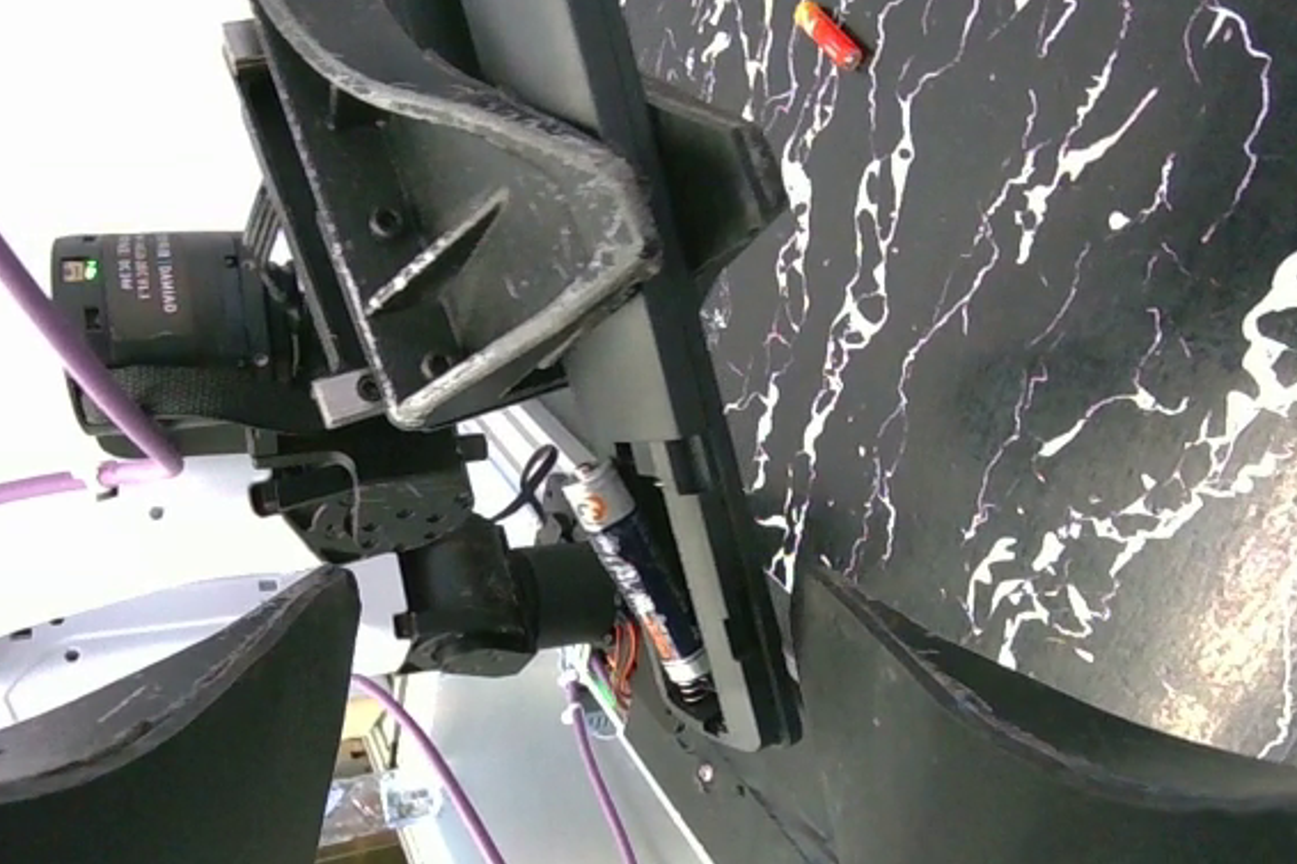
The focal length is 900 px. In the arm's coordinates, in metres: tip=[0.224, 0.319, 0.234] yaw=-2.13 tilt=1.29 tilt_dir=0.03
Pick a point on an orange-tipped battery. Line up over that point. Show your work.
Orange-tipped battery: at (812, 19)
Spot straight below the gripper: (649, 583)
Gap right in the image ≈ -0.154 m, after correcting for the viewing angle (in raw pixels, the point is right of the landing spot)
Gap up in the image ≈ 0.227 m
Image right, in the arm's axes = (cos(yaw), sin(yaw)) = (cos(-2.13), sin(-2.13)) = (-0.531, -0.848)
Image up, in the arm's axes = (-sin(yaw), cos(yaw)) = (0.848, -0.531)
Move = gap right × image right + gap up × image up = -0.154 × (-0.531, -0.848) + 0.227 × (0.848, -0.531) = (0.274, 0.010) m
Target = tip + move = (0.224, 0.319) + (0.274, 0.010) = (0.498, 0.329) m
Distance to move = √(0.274² + 0.010²) = 0.274 m
Lined up before the move (within 0.02 m)? 0.274 ≥ 0.02, so no
